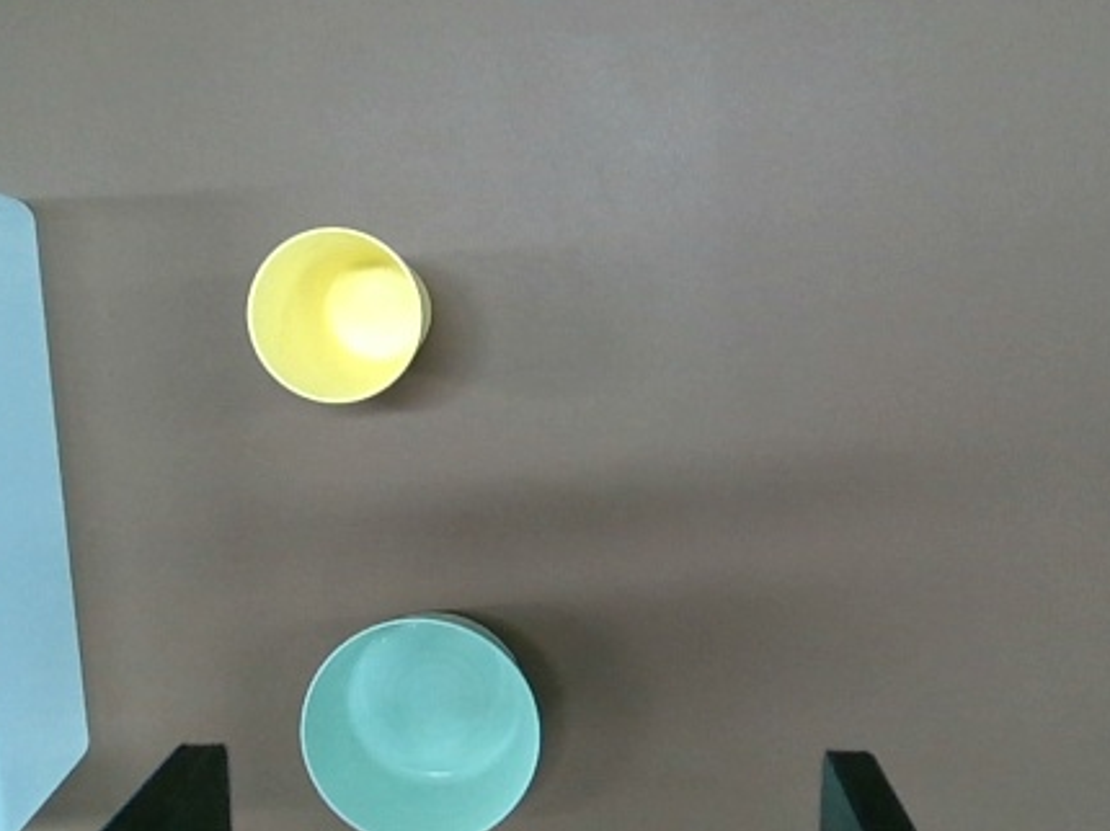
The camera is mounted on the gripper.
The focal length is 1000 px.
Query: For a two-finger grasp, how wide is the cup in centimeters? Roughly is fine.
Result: About 9 centimeters.
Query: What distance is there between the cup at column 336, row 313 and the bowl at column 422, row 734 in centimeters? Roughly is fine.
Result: About 23 centimeters.
